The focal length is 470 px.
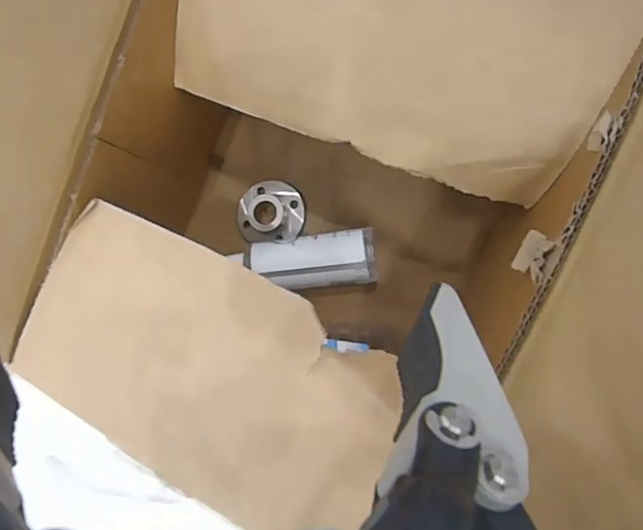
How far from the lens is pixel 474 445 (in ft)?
0.288

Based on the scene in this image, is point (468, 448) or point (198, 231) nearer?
point (468, 448)

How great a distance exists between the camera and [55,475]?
0.420 meters

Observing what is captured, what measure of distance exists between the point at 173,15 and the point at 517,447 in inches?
11.27

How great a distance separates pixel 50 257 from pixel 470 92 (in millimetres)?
245

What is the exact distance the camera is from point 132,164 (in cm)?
29.5

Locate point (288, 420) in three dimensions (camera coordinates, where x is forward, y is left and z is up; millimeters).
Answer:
(236, 16, -77)

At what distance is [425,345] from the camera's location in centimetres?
11.5

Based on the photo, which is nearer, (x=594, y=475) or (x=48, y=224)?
(x=594, y=475)

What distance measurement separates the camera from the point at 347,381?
0.237 meters

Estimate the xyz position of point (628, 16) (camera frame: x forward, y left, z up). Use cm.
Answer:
(21.3, -12.3, 10.0)

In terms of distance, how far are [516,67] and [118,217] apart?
0.215 m

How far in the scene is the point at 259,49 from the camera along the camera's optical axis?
0.272m

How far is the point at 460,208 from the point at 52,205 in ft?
0.917

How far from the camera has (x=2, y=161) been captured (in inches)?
9.03

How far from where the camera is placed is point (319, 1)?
9.86 inches

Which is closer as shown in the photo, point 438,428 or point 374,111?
point 438,428
